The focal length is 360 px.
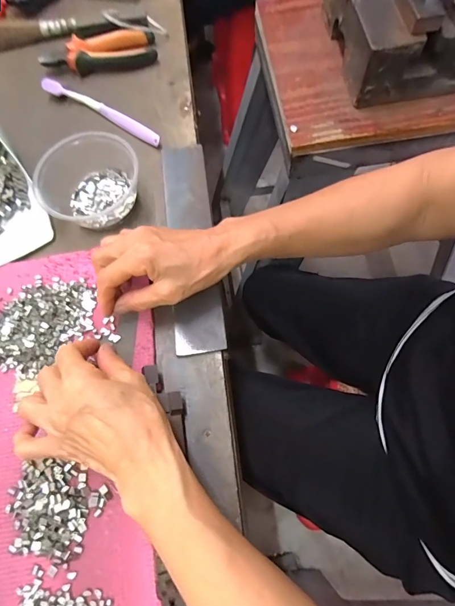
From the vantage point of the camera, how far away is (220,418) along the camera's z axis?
328 mm

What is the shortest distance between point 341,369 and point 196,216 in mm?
348

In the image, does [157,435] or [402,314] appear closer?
[157,435]

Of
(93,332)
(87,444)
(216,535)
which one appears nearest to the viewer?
(216,535)

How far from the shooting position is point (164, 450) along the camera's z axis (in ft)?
0.813

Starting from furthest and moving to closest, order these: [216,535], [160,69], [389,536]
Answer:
1. [160,69]
2. [389,536]
3. [216,535]

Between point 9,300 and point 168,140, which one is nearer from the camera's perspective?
point 9,300

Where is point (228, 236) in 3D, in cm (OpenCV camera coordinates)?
(0.1, -5.8, 31.4)

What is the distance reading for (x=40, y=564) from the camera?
287mm

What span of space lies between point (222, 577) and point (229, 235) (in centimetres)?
24.6

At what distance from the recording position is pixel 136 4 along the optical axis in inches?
20.43

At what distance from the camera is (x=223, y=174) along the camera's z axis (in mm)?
915

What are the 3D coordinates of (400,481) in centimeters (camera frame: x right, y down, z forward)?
(19.4, 20.1, 40.2)

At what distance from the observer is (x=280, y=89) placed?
500 millimetres

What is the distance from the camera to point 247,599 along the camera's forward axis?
213mm

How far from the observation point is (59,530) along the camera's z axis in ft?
0.947

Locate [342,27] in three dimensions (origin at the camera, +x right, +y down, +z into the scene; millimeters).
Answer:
(153, -365, 474)

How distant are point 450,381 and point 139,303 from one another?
0.957ft

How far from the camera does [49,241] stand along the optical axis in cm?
39.7

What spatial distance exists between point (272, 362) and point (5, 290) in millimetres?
785

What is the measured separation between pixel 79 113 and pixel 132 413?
0.406 metres

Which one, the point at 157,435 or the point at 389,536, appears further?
the point at 389,536

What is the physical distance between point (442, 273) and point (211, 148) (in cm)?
90.4
